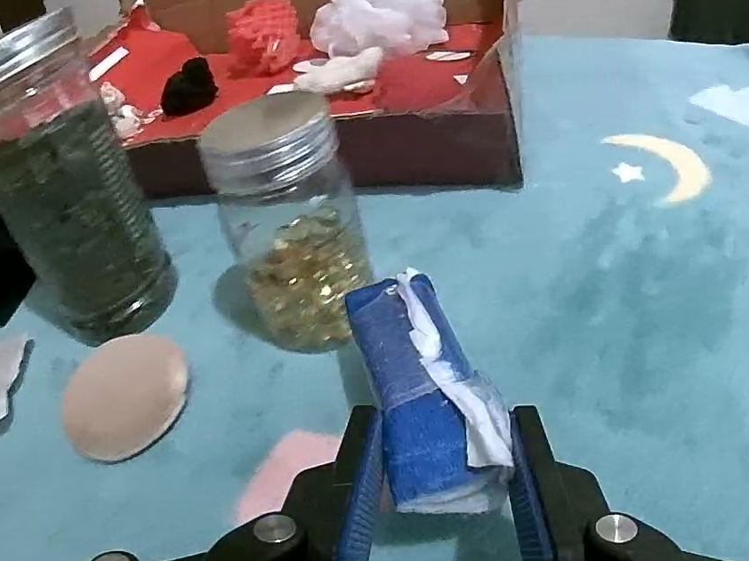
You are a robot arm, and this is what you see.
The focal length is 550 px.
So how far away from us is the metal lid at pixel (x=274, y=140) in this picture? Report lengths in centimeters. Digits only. 13.7
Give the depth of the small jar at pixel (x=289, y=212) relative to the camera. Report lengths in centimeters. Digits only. 15.0
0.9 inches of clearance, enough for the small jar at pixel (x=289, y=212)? No
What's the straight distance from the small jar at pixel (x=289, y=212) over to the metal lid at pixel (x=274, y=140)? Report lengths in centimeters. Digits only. 2.2
